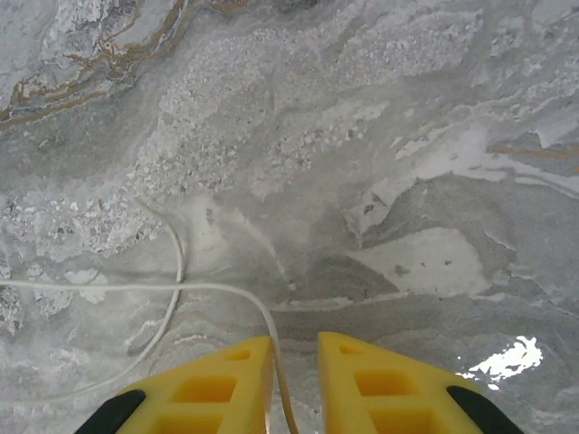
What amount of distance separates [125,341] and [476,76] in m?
0.14

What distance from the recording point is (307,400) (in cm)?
10.7

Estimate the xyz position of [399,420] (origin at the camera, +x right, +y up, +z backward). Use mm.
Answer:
(18, -34, -59)

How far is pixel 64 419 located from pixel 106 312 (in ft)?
0.14

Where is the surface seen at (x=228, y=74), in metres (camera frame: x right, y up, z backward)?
(-0.020, 0.045, -0.112)

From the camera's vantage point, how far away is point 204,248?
0.371 feet

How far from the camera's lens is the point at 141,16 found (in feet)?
0.39

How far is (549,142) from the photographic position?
0.311ft

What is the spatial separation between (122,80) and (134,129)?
1.8cm

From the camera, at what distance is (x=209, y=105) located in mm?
113

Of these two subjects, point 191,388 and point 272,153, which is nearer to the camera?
point 191,388

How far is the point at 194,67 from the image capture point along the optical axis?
11.4 centimetres

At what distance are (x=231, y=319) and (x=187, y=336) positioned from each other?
0.053ft

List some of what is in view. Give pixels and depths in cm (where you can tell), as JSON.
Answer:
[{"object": "white strand", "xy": [136, 287]}, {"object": "marbled table", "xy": [407, 181], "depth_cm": 10.2}]

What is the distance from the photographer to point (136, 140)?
0.387 feet

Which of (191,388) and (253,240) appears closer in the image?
(191,388)

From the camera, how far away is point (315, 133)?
0.350 feet

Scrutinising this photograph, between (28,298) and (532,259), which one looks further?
(28,298)
